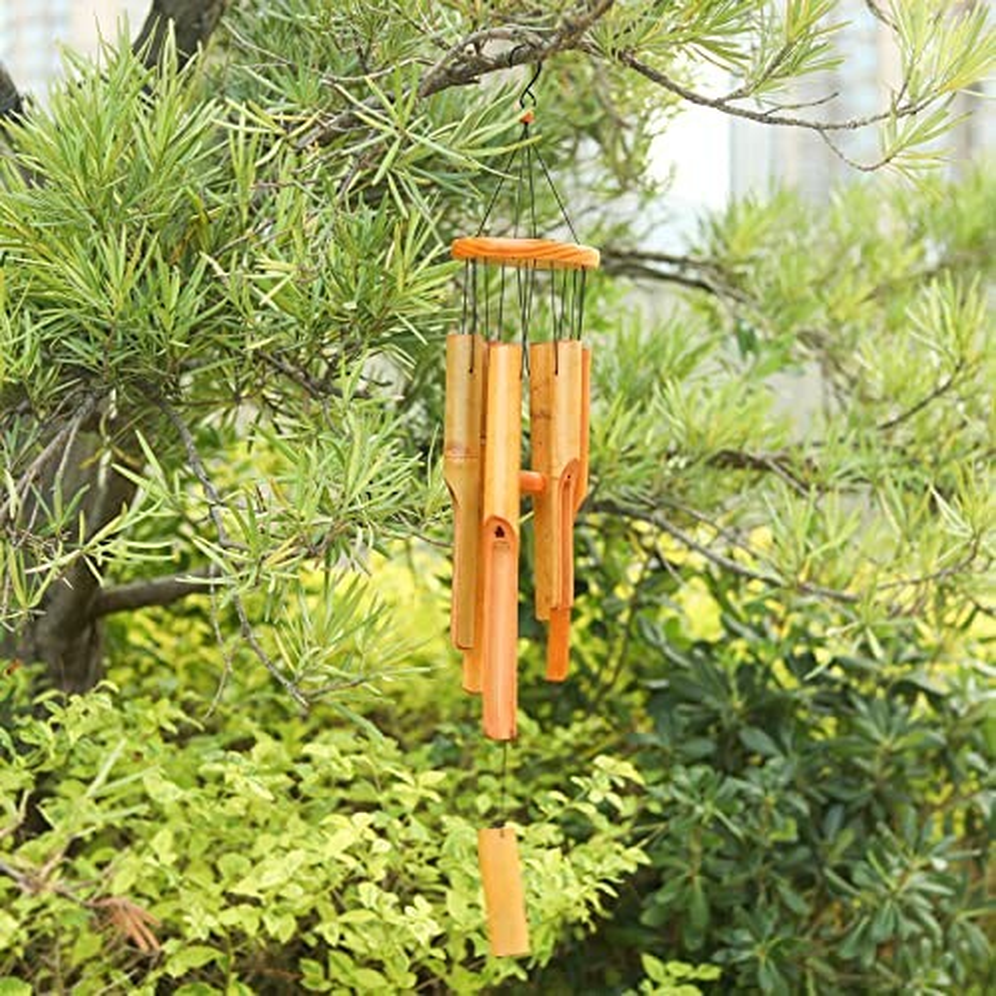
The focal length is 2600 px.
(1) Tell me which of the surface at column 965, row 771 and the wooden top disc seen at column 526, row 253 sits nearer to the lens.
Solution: wooden top disc seen at column 526, row 253
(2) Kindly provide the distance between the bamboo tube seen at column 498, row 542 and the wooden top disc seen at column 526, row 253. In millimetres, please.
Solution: 237
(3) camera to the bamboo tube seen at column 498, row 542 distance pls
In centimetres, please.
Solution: 212.9
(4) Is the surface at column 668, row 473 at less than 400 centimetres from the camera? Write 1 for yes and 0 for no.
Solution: 1
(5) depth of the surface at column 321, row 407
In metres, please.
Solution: 2.189
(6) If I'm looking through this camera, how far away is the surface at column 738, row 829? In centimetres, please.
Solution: 291.0
